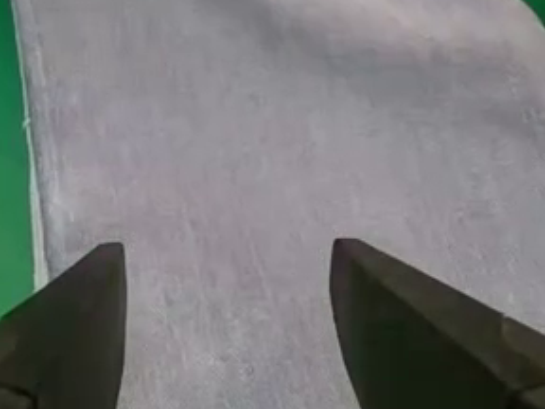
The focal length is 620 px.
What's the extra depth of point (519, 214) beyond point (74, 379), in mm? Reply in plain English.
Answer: The extra depth of point (519, 214) over point (74, 379) is 148 millimeters.
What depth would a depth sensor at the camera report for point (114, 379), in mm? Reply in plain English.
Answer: In this image, the depth of point (114, 379) is roughly 94 millimeters.
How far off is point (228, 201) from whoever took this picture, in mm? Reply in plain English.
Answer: The distance between the lens and point (228, 201) is 212 millimeters.
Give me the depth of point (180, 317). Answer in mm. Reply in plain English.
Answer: From the viewpoint of this photo, point (180, 317) is 196 millimeters away.
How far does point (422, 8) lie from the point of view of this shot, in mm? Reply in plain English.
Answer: The distance from the camera to point (422, 8) comes out to 241 millimeters.
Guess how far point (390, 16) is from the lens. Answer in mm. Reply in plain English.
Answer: From the lens, point (390, 16) is about 236 millimeters away.
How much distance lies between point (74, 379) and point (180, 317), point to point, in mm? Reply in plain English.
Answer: The distance from point (74, 379) to point (180, 317) is 127 millimeters.
